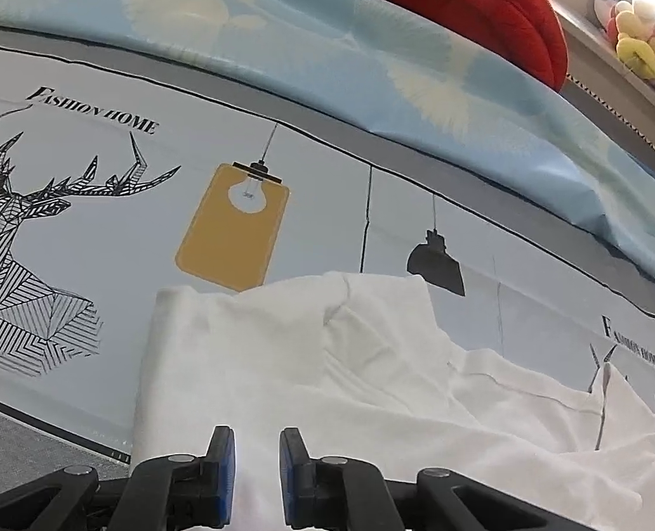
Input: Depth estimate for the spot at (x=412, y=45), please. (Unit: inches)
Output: 23.2 in
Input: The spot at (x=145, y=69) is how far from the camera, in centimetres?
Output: 41.9 cm
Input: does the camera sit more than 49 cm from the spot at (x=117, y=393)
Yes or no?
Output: no
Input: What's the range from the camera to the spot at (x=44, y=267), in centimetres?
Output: 25.7 cm
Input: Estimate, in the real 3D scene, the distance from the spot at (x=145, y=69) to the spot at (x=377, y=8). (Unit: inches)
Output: 12.9 in
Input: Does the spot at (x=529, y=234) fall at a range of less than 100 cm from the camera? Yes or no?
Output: yes
